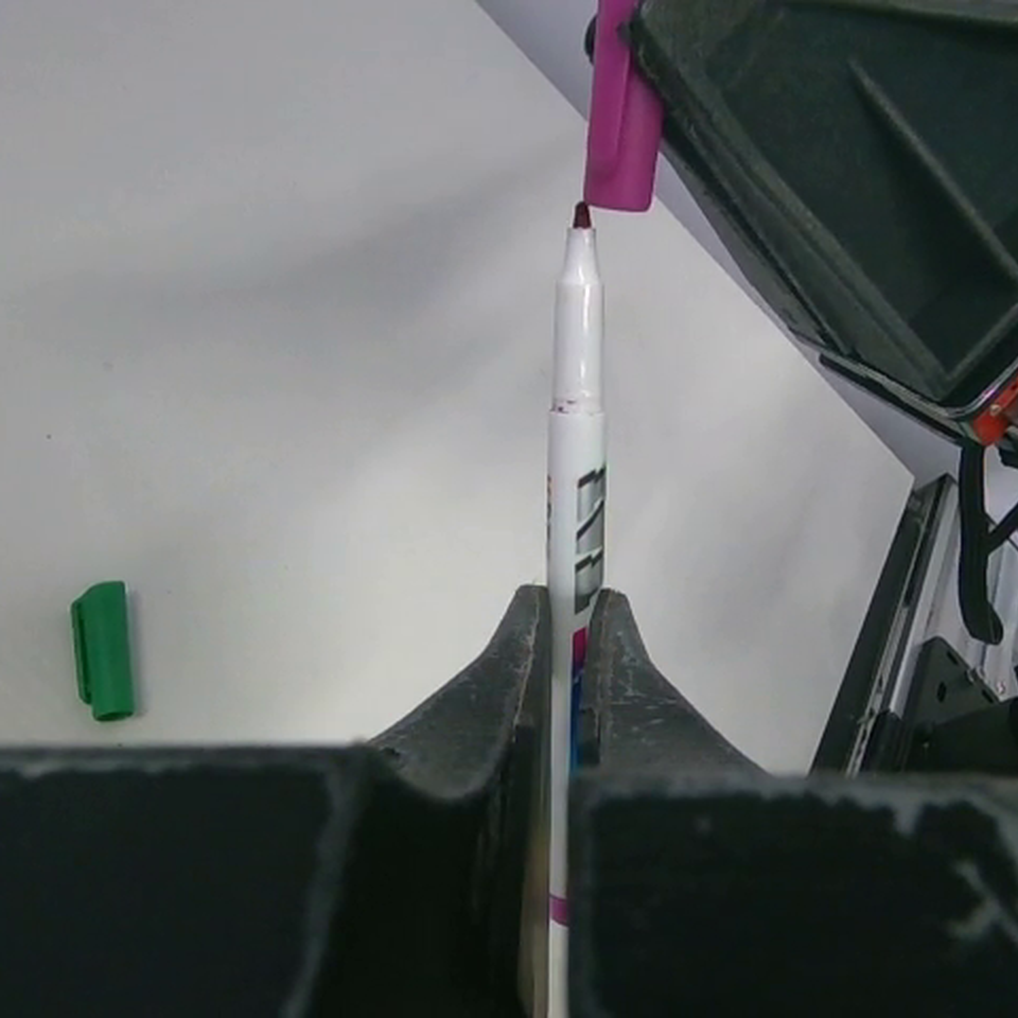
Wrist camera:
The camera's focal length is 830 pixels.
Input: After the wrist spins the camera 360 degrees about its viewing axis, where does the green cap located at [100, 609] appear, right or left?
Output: left
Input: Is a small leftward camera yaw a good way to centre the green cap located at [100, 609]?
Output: yes
